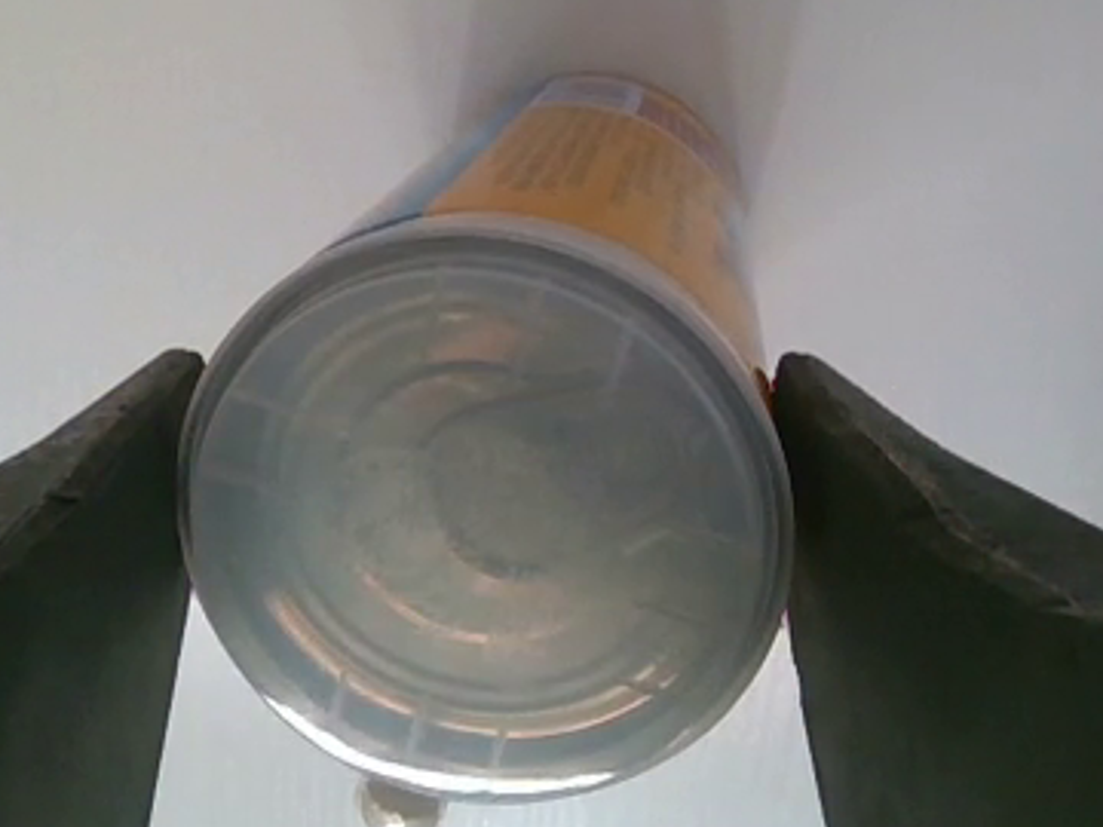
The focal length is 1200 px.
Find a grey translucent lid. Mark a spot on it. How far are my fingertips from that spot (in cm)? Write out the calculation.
Where the fingertips would meet: pixel (490, 377), depth ≈ 14.9 cm
Grey translucent lid: pixel (485, 488), depth ≈ 12.2 cm
Ahead = object depth − fingertip depth = 12.2 − 14.9 = -2.7 cm
Right of the fingertips ≈ 0.0 cm
Down from the fingertips ≈ 0.8 cm
Straight-line distance = √(ahead² + right² + down²) = √((-2.7)² + 0.0² + 0.8²) = 2.8 cm
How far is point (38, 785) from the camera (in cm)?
9.0
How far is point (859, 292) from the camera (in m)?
0.254
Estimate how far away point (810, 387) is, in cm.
13.2
